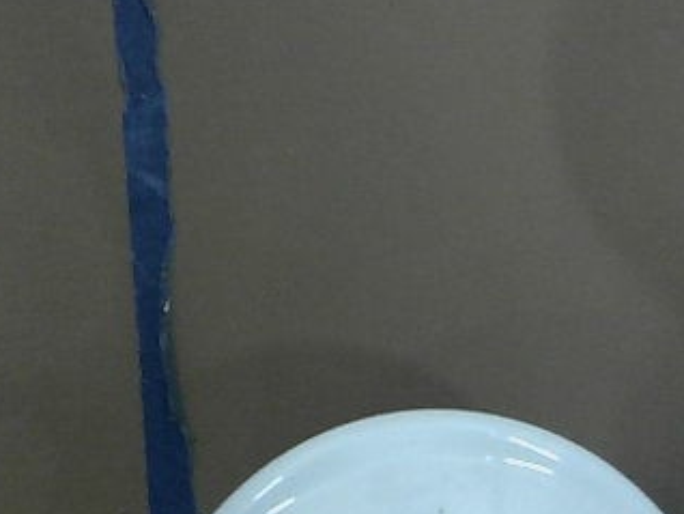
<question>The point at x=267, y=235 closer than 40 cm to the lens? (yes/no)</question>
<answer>Yes.</answer>
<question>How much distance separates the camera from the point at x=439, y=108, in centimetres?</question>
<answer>It's roughly 22.1 cm from the lens.</answer>
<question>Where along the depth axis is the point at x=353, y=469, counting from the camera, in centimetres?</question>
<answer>18.6 cm or so.</answer>
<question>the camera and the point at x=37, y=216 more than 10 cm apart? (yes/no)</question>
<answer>Yes.</answer>
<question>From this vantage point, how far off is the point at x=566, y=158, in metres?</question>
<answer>Estimated at 0.222 m.</answer>
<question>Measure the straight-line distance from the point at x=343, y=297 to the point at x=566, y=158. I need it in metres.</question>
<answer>0.059 m or so.</answer>
